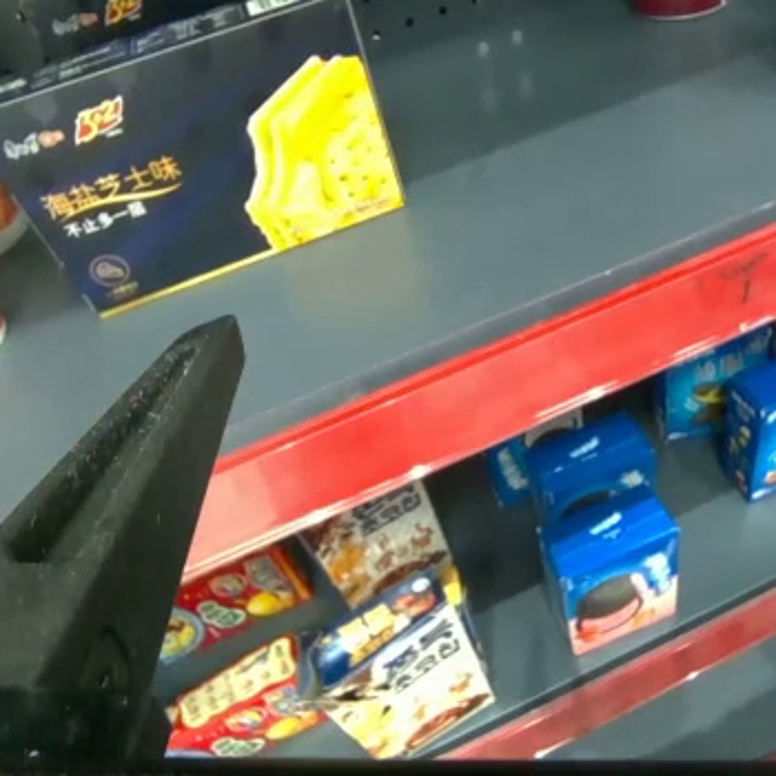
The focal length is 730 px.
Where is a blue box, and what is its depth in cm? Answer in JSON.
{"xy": [178, 167], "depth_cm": 31.3}
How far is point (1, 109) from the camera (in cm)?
27.6
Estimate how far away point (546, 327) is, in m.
0.30
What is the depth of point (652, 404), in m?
0.74
